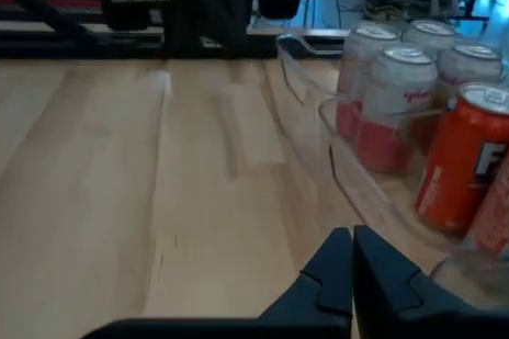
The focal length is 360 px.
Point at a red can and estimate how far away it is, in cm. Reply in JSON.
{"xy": [486, 123], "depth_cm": 26.8}
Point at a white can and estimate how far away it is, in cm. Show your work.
Position in the image: (470, 63)
Edges: (437, 79), (499, 53)
Span in pixels = sqrt((499 - 437)^2 + (79 - 53)^2) = 67 px
True span ≈ 6.1 cm
Depth = focal length * true span / span in pixels = 360 * 6.1 / 67 = 32.8 cm
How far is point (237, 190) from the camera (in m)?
0.35
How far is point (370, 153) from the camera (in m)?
0.38
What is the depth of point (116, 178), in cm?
35.1
